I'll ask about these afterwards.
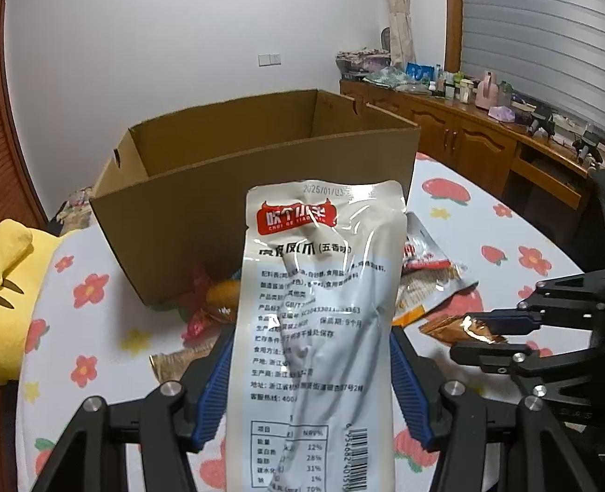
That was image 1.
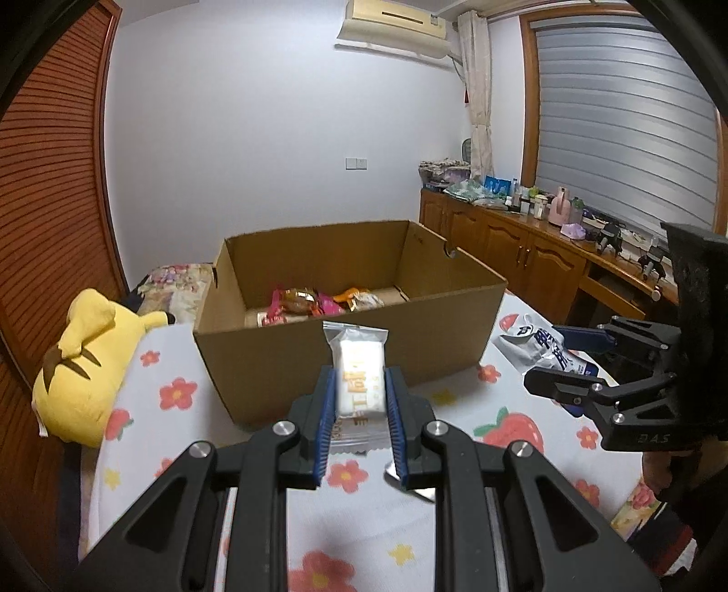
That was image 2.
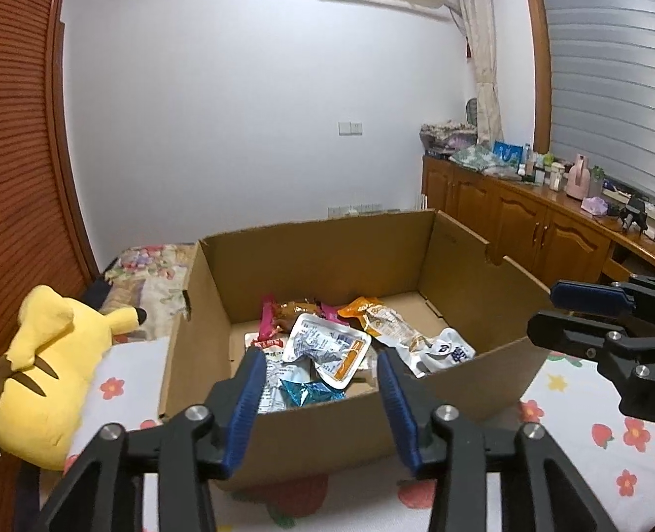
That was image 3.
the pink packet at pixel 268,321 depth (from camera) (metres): 0.355
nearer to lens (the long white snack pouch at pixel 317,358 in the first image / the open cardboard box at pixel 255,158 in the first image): long white snack pouch
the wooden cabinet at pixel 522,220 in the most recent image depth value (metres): 1.331
